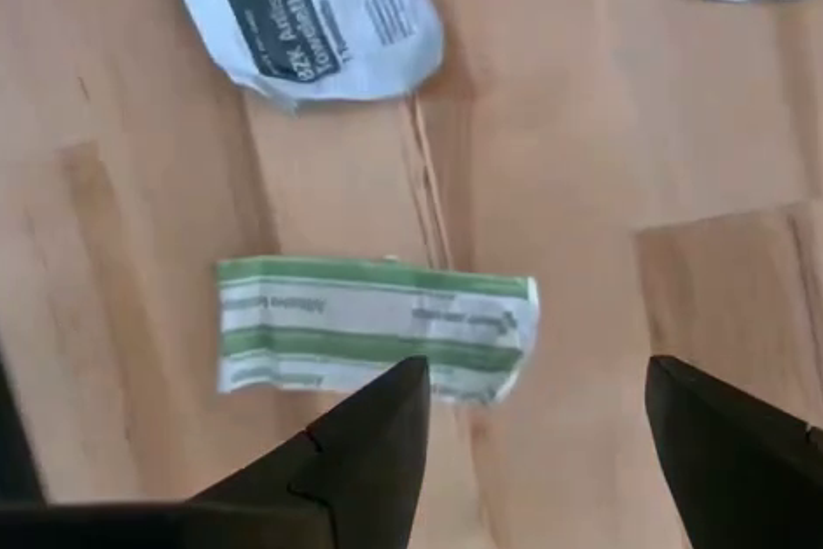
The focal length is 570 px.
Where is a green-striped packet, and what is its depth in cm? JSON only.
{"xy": [329, 317], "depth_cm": 14.3}
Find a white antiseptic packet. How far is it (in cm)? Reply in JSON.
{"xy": [320, 32], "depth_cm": 13.4}
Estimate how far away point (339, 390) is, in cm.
14.7
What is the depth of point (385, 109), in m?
0.137
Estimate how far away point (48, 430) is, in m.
0.164
